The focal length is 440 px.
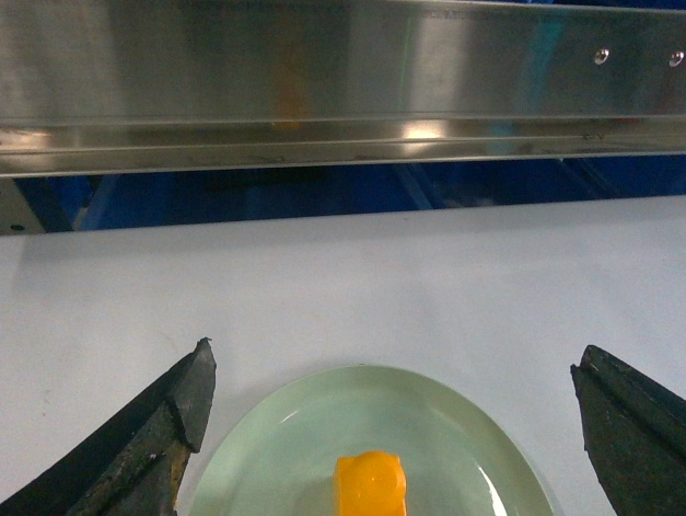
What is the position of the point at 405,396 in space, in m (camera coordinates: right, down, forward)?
(0.038, 0.084, 0.265)

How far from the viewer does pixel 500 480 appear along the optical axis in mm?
238

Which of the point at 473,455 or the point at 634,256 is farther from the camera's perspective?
the point at 634,256

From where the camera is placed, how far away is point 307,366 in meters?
0.282

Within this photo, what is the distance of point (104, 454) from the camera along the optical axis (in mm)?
70

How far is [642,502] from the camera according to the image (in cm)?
7.7

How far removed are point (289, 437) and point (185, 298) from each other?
5.01 inches

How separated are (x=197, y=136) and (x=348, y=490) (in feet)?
0.718

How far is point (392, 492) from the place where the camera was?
0.186 meters

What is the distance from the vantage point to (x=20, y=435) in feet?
0.787

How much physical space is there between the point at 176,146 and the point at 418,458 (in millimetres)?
239

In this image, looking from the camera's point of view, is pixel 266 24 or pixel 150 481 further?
pixel 266 24

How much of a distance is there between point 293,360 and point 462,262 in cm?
16.5

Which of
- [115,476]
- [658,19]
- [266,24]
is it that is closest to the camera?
[115,476]

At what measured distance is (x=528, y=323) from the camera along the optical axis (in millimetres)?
327

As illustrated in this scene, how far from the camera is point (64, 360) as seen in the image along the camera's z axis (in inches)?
10.68

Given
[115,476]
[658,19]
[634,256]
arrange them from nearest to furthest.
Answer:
[115,476]
[658,19]
[634,256]

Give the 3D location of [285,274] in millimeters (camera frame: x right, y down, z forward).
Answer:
(-44, 13, 335)

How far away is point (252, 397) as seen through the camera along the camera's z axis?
26.4 cm

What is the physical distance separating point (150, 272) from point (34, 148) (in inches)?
4.12

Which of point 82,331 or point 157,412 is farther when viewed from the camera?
point 82,331

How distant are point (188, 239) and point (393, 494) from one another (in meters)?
0.247

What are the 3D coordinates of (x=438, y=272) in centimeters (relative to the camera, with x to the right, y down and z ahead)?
(7.6, 1.2, 35.3)
